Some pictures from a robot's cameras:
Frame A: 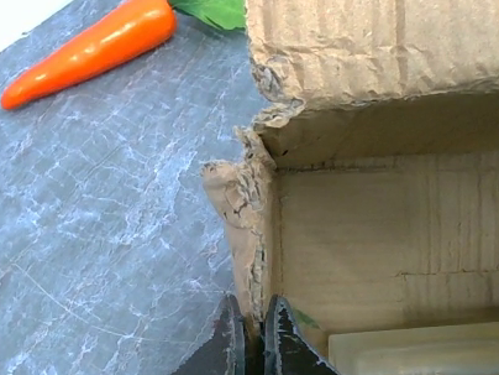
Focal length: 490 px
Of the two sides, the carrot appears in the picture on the left.
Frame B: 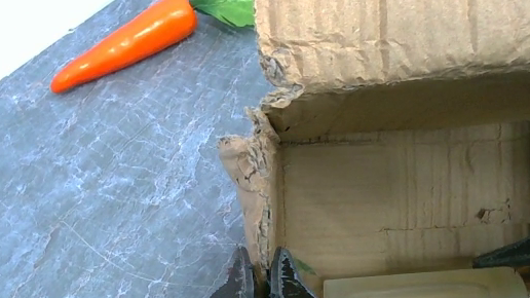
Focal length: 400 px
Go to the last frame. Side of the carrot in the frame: left.
